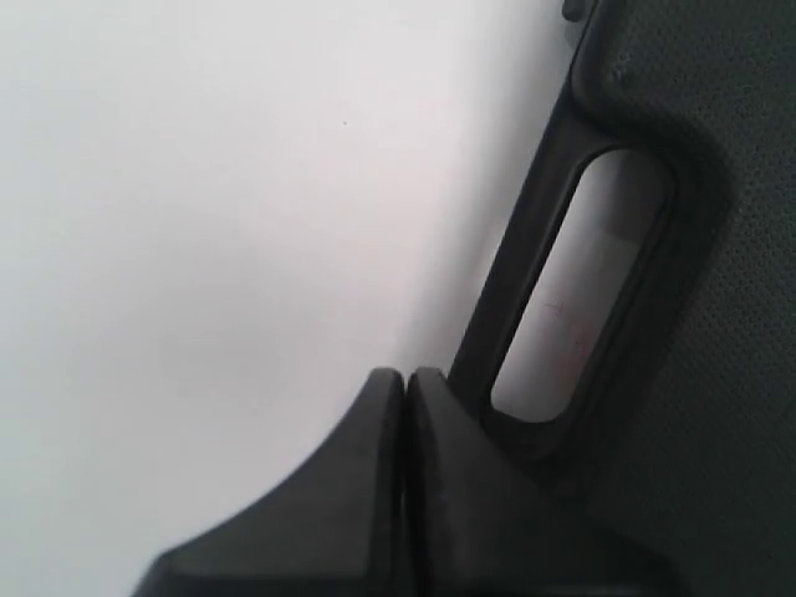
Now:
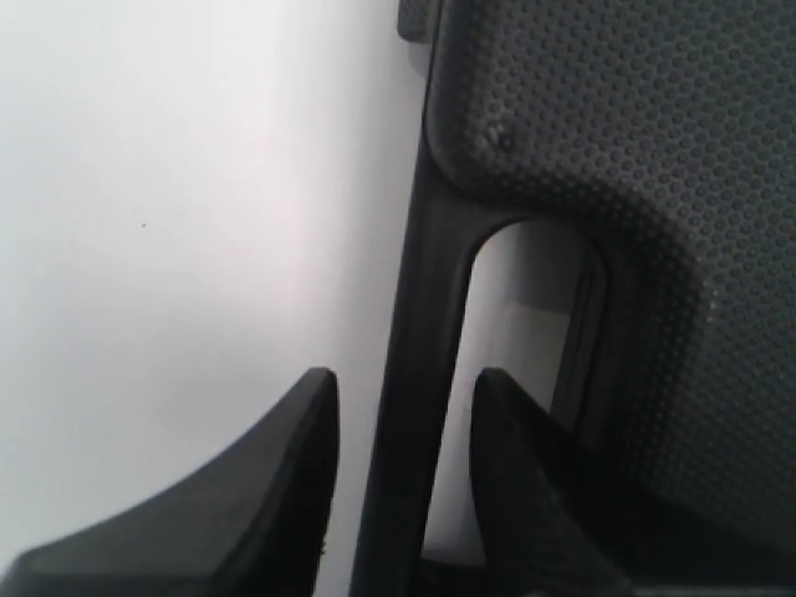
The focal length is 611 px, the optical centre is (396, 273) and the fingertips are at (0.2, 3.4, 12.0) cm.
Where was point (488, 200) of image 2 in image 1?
[603, 124]
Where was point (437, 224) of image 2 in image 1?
[563, 140]
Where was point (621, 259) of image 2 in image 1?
[687, 179]
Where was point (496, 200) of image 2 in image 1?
[609, 122]
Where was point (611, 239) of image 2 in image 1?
[683, 163]
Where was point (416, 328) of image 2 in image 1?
[529, 213]
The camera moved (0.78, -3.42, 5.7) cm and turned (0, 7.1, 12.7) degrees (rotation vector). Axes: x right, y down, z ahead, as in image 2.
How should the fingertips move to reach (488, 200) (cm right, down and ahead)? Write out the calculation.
Same point in image 1: (603, 124)
Lens distortion: small
With the camera's turn undone = (603, 124) rotated by (0, -7.1, -12.7) degrees = (486, 96)
Parallax in y = 96 - 200 = -104 px
Pixels from centre = 96 - 273 = -177 px
Depth = (focal length * move down - pixels from centre * move ahead) / parallax = (611 * (-3.42) - (-177) * 5.7) / (-104) = (-2089.62 - (-1008.9)) / (-104) = -1080.72 / (-104) = 10.4 cm
Right of the camera = (x - centre x) * depth / focal length = (488 - 396) * 10.4 / 611 = 1.6 cm
Down from the camera = (y - centre y) * depth / focal length = (200 - 273) * 10.4 / 611 = -1.2 cm
From the fingertips = (right, down, depth) - fingertips = (1.6, -1.2, 10.4) - (0.2, 3.4, 12.0) = (1.4, -4.6, -1.6) cm
Would the fingertips close on that exact spot? no
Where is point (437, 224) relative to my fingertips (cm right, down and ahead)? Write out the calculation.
Same point in image 1: (563, 140)
Lens distortion: small
With the camera's turn undone = (563, 140) rotated by (0, -7.1, -12.7) degrees = (452, 119)
Parallax in y = 119 - 224 = -105 px
Pixels from centre = 119 - 273 = -154 px
Depth = (focal length * move down - pixels from centre * move ahead) / parallax = (611 * (-3.42) - (-154) * 5.7) / (-105) = (-2089.62 - (-877.8)) / (-105) = -1211.82 / (-105) = 11.5 cm
Right of the camera = (x - centre x) * depth / focal length = (437 - 396) * 11.5 / 611 = 0.8 cm
Down from the camera = (y - centre y) * depth / focal length = (224 - 273) * 11.5 / 611 = -0.9 cm
From the fingertips = (right, down, depth) - fingertips = (0.8, -0.9, 11.5) - (0.2, 3.4, 12.0) = (0.6, -4.3, -0.5) cm
Would the fingertips close on that exact spot? no
